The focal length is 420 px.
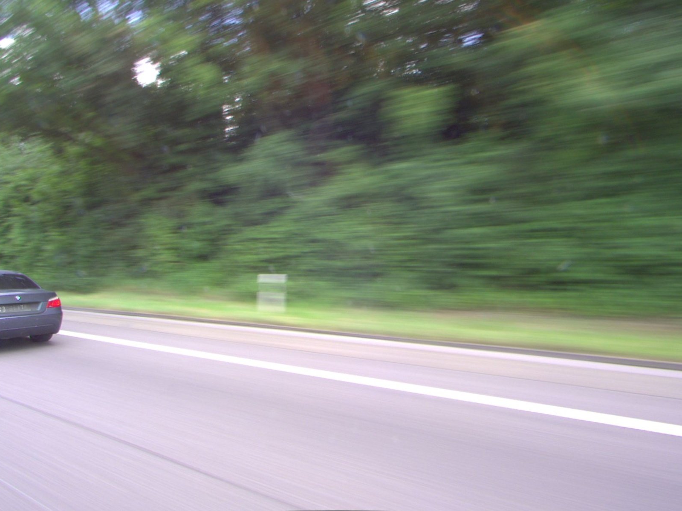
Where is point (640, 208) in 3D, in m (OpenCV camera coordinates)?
(6.50, -0.99, 9.18)

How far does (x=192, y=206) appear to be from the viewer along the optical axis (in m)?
16.9

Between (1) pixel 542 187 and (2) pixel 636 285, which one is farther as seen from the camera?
(1) pixel 542 187

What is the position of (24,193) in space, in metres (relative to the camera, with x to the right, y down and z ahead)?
(-19.51, -3.70, 25.64)

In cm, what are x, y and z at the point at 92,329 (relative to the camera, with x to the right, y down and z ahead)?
(-592, 169, 984)

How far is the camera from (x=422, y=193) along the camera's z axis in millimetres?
11042

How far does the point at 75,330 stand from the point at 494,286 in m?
9.14

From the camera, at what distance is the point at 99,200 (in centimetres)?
2217

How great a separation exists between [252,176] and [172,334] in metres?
6.57

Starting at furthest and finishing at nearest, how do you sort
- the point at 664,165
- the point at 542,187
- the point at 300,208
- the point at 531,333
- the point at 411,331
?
the point at 300,208
the point at 542,187
the point at 664,165
the point at 411,331
the point at 531,333

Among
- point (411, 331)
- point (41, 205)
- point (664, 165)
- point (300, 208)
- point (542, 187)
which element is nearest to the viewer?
point (411, 331)

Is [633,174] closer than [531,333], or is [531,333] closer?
[531,333]

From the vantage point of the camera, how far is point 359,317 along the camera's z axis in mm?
10636

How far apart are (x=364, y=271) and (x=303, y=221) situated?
10.1 feet

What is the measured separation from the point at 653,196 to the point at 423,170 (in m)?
5.82

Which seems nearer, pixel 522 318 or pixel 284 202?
pixel 522 318

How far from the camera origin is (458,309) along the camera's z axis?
34.5 feet

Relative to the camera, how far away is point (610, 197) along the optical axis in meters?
9.83

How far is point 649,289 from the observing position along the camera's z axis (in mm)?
8468

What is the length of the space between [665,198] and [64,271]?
79.3 feet

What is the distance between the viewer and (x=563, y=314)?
369 inches

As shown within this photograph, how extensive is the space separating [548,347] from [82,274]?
20902 millimetres

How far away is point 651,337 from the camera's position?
7.59 m
